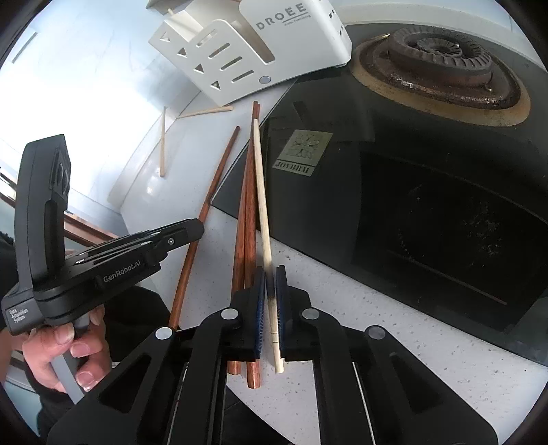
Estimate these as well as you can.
**what's the real distance the point at (431, 204) to the point at (119, 177)
Use centimeters.**
52.0

**How far does the camera sit from the point at (278, 99)? Use centimeters.**
21.2

**what depth is the point at (281, 335) at
Use centimeters.**
7.1

**How far back from the lens is the point at (333, 113)? Use centimeters.**
15.3

**Which object lies further away from the lens, the point at (158, 106) or the point at (322, 77)?**
point at (158, 106)

**Checking: how far is the point at (119, 177) from my camera right now? Use centimeters.**
36.8

